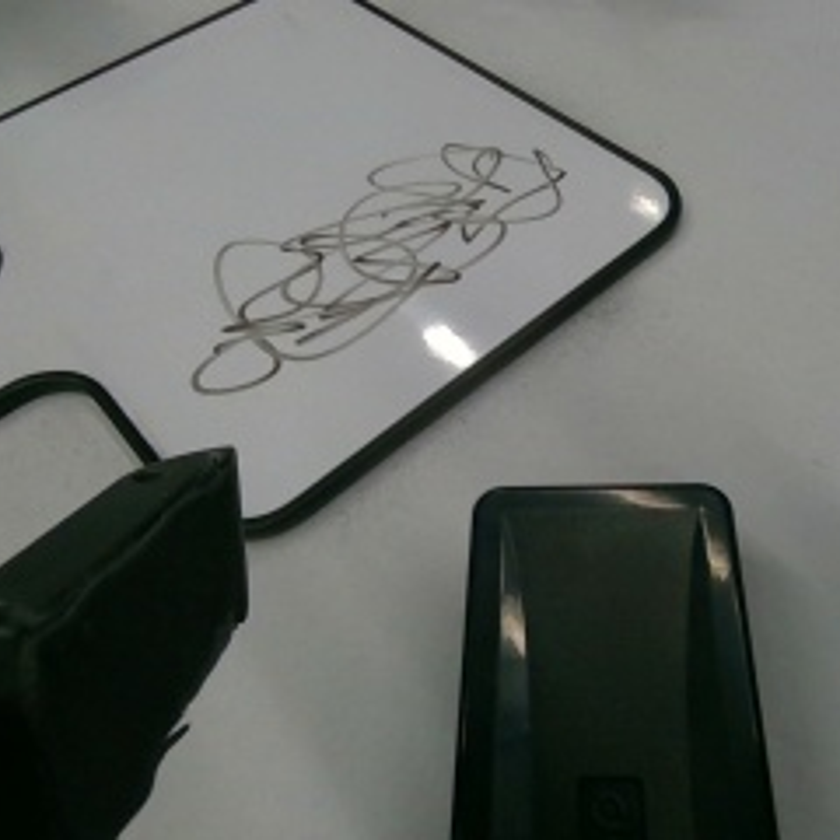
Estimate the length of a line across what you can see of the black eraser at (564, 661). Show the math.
Physical size ≈ 4.8 cm
Endpoints: (463, 661), (750, 661)
Apparent size = 750 - 463 = 287 px
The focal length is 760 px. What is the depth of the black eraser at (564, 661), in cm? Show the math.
Distance from the camera = focal length × physical size / apparent size = 760 × 4.8 / 287 = 12.7 cm
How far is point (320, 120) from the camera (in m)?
0.25
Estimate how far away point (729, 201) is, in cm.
22.6
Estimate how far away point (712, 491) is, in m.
0.14
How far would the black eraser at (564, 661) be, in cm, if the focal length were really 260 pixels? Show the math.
Distance from the camera = focal length × physical size / apparent size = 260 × 4.8 / 287 = 4.3 cm
